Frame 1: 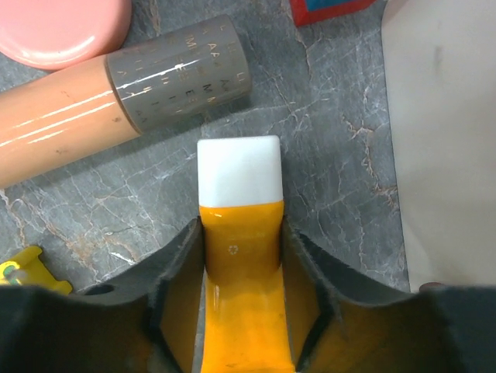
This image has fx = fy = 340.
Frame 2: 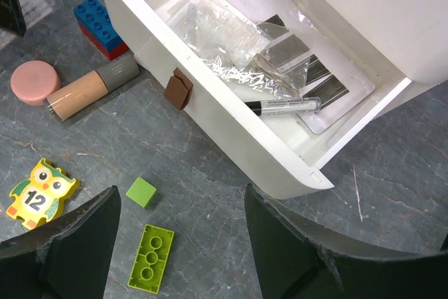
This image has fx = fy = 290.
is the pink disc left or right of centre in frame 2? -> left
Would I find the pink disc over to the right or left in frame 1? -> left
